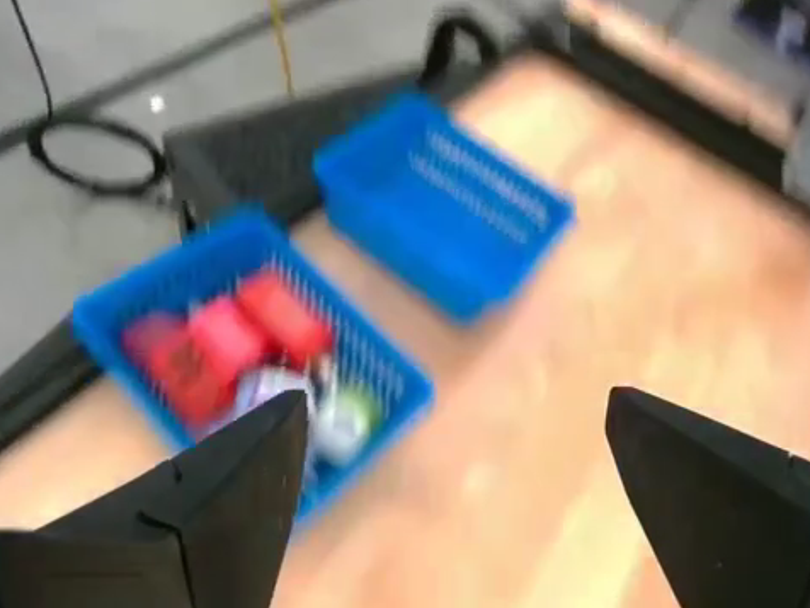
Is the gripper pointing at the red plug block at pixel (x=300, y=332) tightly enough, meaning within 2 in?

no

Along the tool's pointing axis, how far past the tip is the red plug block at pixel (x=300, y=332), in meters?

0.170 m

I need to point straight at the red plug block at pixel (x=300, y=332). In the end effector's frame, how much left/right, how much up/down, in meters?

left 0.065 m / down 0.054 m

